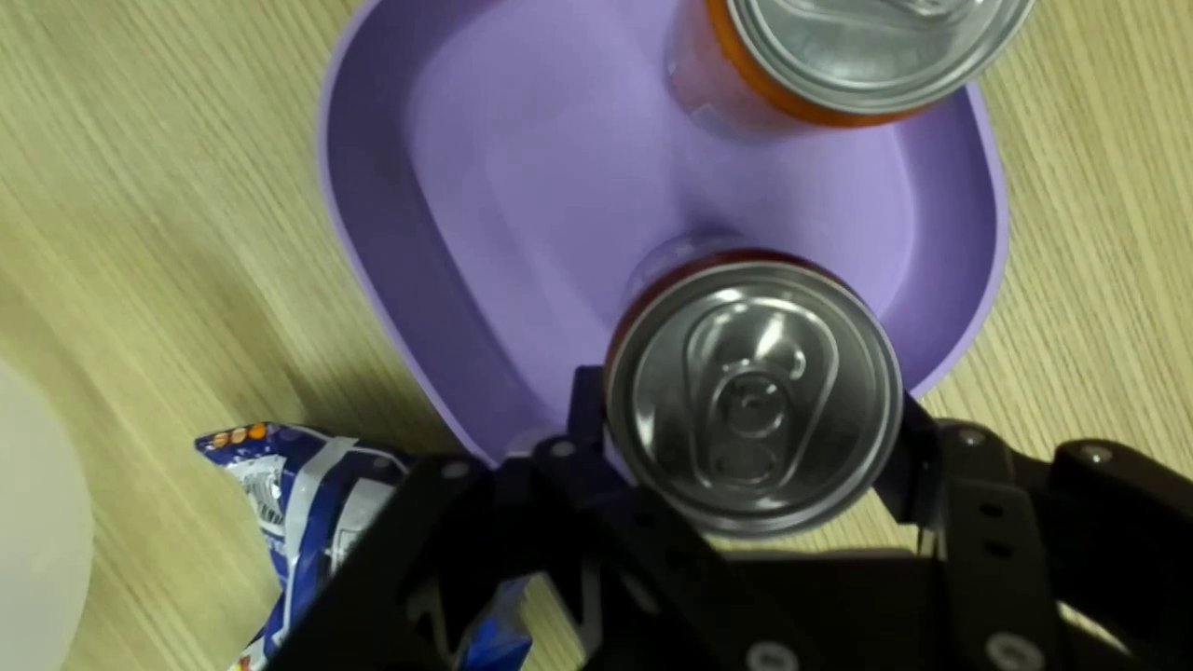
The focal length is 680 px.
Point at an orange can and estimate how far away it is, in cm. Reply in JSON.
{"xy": [780, 63], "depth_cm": 12.7}
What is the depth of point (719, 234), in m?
0.236
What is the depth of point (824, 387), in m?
0.131
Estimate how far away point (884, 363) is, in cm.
13.0
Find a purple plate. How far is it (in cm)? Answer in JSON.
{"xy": [519, 164], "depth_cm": 23.1}
